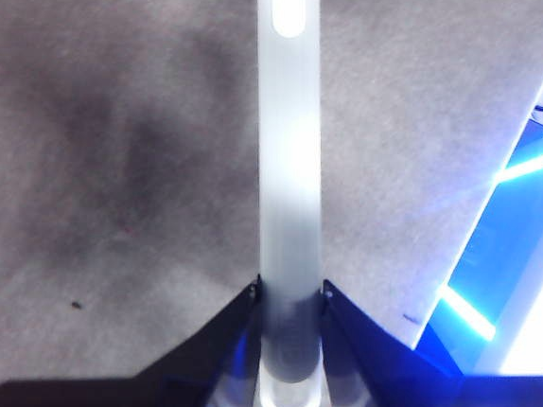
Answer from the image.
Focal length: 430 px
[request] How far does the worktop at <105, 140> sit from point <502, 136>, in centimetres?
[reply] approx. 18.5 centimetres
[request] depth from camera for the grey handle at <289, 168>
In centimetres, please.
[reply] approx. 11.9 centimetres
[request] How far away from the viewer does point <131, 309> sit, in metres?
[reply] approx. 0.207 metres
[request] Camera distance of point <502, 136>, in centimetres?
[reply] approx. 19.4 centimetres
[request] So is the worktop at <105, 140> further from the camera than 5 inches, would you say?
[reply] yep
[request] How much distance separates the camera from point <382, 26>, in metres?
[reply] approx. 0.199 metres
